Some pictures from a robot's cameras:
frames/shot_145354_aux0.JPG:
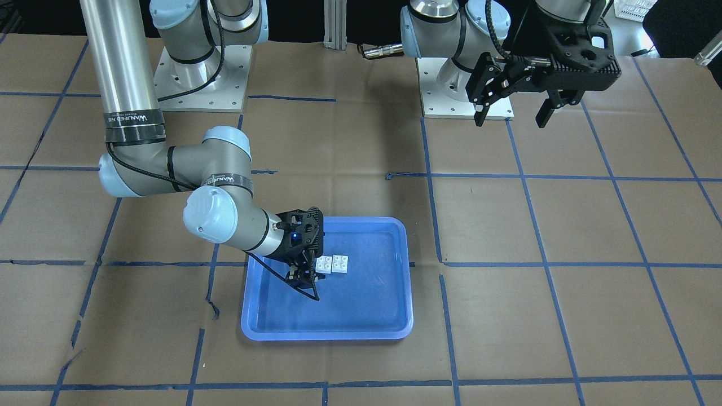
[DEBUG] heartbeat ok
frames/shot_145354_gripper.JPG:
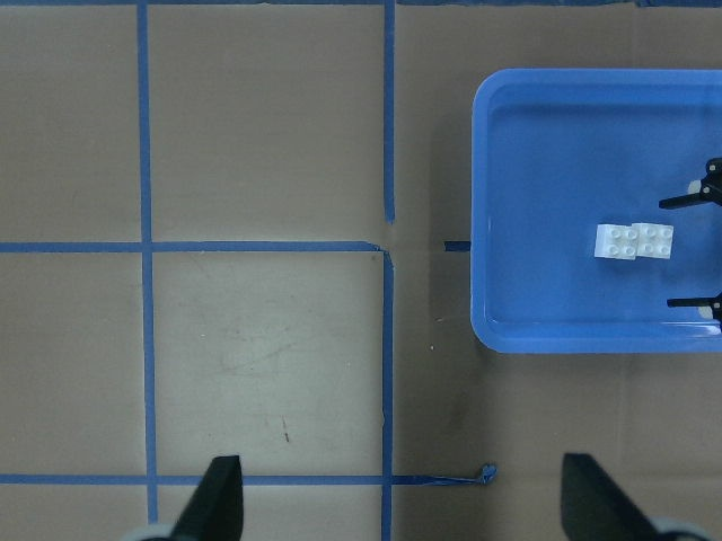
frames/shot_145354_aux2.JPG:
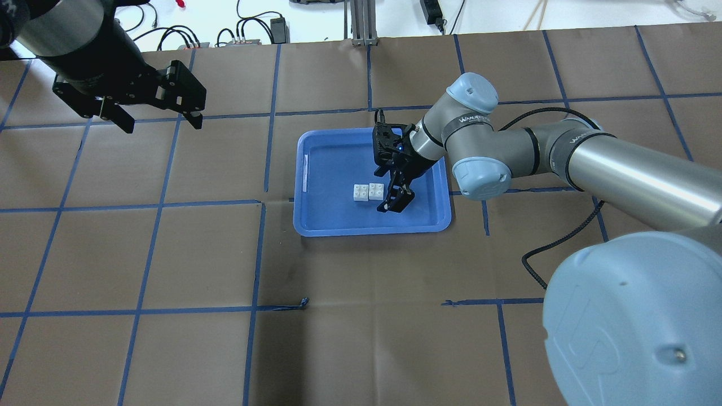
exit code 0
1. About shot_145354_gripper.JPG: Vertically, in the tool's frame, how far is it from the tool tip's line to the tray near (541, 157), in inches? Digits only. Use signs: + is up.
+5.1
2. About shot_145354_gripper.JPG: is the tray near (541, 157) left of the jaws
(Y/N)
N
